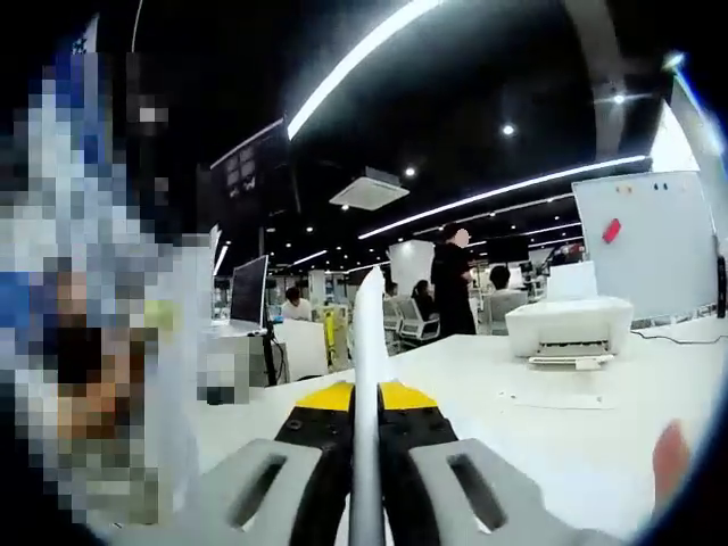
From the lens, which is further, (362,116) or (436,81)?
(362,116)

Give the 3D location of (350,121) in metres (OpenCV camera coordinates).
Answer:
(-0.159, -1.750, 2.293)

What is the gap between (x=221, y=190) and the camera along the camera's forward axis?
0.809 metres

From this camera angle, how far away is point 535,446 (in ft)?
0.677

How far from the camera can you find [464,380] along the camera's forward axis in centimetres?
53.2

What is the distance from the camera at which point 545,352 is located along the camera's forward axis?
1.749 feet

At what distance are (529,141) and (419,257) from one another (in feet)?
13.753

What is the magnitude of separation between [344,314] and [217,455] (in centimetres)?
225.7

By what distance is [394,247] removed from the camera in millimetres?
6078

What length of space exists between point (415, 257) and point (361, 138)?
3.983m

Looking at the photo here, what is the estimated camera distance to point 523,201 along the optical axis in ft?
13.631

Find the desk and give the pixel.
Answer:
[569, 432]

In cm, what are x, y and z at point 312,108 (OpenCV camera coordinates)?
(-44.6, -141.8, 163.0)

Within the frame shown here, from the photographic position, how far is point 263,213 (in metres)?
0.755

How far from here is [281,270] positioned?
5.144m

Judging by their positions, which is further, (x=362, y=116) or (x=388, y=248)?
(x=388, y=248)

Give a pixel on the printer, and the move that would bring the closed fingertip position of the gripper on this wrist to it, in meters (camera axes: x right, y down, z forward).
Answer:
[567,330], offset (0.570, 0.101, 0.365)

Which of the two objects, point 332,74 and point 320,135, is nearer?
point 332,74

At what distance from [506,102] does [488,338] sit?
8.341ft
